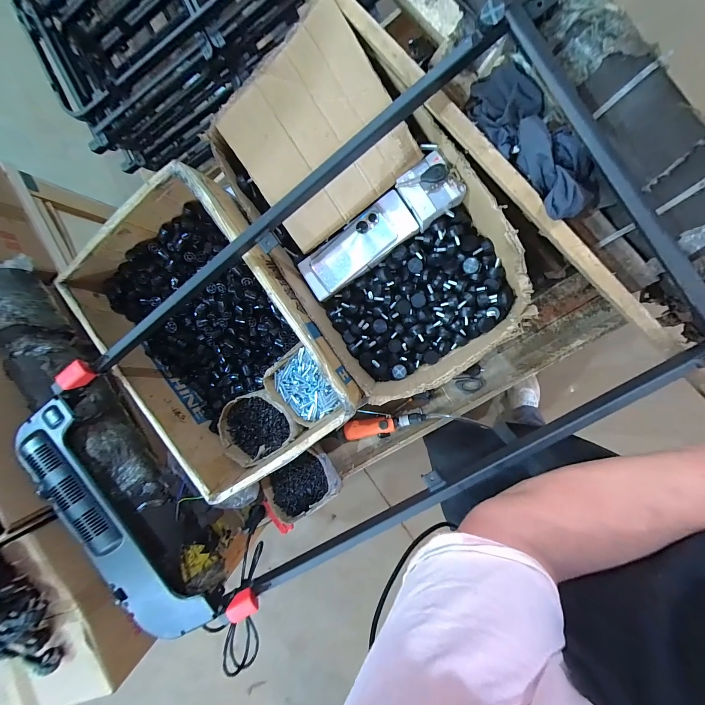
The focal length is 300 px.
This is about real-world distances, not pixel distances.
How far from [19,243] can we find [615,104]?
1146 mm

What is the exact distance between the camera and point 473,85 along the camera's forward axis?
0.422 meters

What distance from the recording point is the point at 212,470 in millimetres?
590

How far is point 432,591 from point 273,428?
461 millimetres

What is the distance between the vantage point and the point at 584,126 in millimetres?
354

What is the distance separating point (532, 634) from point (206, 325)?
65.0 cm

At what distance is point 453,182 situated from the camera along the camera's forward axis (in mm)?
475

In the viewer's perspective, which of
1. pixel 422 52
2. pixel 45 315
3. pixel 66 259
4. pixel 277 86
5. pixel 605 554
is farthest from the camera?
pixel 66 259

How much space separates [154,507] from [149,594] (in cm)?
14.6

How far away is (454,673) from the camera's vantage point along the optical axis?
17.7cm

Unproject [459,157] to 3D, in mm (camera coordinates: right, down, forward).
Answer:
(159, -291, 450)

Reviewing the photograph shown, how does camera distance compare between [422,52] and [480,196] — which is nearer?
[480,196]

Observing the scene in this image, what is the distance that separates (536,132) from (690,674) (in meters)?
0.514

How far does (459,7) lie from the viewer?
0.426m

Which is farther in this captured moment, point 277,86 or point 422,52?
point 422,52

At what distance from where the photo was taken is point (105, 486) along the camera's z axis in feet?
1.927

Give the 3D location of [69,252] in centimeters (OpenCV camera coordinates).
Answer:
(-77.9, -27.6, 82.9)

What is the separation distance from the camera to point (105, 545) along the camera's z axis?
1.810 feet

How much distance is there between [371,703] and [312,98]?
68.3 centimetres

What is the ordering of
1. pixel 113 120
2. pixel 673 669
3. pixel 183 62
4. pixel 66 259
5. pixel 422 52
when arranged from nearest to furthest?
pixel 673 669 → pixel 422 52 → pixel 66 259 → pixel 113 120 → pixel 183 62

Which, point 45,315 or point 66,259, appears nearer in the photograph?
point 45,315

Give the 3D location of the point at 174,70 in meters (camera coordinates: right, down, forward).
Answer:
(-0.700, -1.112, 1.187)

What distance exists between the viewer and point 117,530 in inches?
21.26
